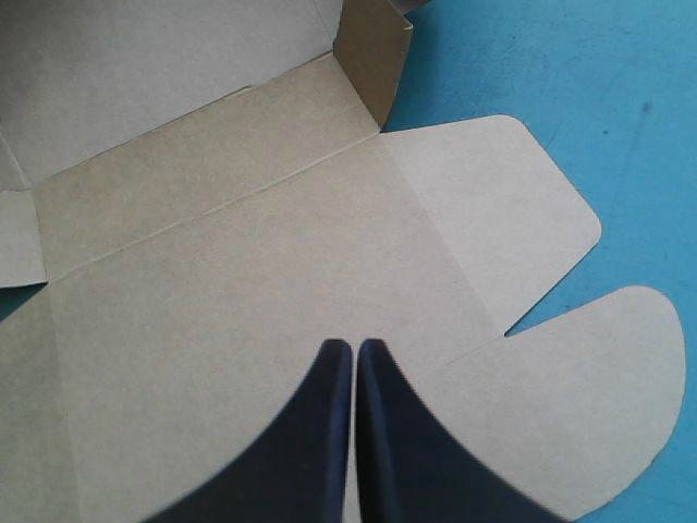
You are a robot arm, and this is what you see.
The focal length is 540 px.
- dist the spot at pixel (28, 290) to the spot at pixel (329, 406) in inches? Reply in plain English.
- As the crow flies, the spot at pixel (28, 290) to the spot at pixel (329, 406) is 14.9 inches.
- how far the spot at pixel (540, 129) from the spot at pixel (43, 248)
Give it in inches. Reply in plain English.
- The vector from the spot at pixel (540, 129) to the spot at pixel (43, 248) has a length of 14.9 inches.
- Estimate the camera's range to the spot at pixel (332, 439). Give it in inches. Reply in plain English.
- The camera sees the spot at pixel (332, 439) at a depth of 3.1 inches.
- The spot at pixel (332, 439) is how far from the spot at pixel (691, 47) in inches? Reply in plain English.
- The distance from the spot at pixel (691, 47) to the spot at pixel (332, 439) is 18.1 inches.
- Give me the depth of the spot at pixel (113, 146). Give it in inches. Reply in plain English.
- The spot at pixel (113, 146) lies at roughly 17.4 inches from the camera.
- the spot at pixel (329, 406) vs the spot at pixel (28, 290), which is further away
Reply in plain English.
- Between the spot at pixel (28, 290) and the spot at pixel (329, 406), the one that lies farther from the camera is the spot at pixel (28, 290).
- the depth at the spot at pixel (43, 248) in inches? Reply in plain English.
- By my estimate, the spot at pixel (43, 248) is 16.0 inches from the camera.
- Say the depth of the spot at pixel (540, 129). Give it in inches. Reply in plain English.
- The spot at pixel (540, 129) is at a depth of 15.7 inches.
